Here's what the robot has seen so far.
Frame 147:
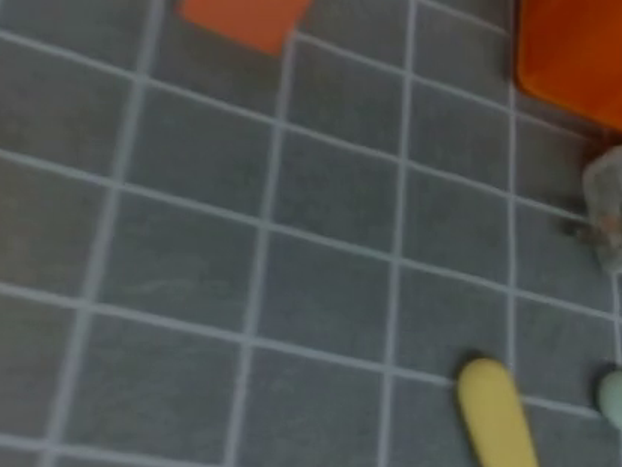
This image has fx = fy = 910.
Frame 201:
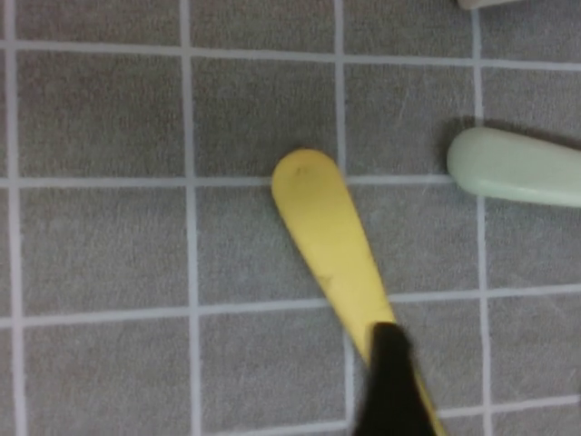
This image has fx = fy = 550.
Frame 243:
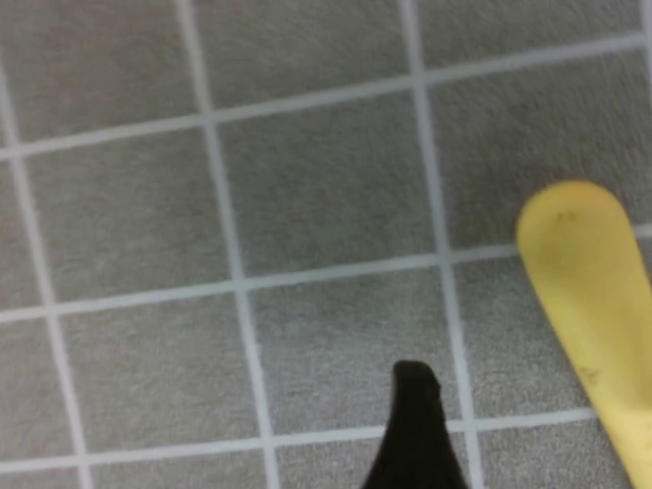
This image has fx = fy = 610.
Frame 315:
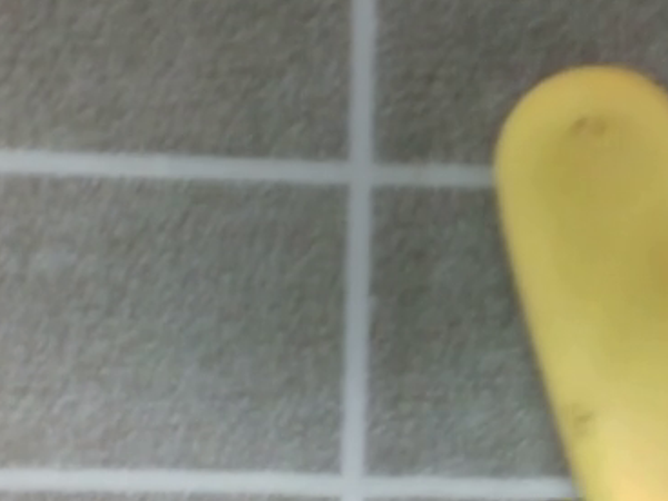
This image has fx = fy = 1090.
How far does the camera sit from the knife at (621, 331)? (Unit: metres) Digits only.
0.135
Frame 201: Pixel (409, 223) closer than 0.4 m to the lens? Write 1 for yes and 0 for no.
1
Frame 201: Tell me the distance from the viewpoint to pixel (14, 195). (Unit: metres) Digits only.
0.168
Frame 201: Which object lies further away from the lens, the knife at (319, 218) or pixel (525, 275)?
pixel (525, 275)
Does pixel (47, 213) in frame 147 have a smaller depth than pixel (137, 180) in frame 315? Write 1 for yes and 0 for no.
0
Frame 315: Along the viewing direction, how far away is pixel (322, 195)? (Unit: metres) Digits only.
0.145
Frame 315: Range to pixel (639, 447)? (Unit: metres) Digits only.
0.137
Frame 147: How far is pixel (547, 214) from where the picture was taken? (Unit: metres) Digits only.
0.359
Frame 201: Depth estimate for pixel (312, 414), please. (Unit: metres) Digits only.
0.185
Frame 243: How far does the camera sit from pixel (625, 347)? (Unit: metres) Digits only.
0.138
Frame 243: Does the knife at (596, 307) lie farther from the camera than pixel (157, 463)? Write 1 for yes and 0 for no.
0
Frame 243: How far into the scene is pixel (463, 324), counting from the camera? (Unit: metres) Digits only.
0.155
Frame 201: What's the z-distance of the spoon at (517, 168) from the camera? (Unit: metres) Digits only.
0.198
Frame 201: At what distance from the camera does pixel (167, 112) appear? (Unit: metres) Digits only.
0.180
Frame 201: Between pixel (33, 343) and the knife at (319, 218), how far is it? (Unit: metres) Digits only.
0.095
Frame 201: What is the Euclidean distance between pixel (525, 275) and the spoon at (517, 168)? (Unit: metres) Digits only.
0.040
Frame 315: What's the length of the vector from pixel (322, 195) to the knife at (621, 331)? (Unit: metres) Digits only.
0.042
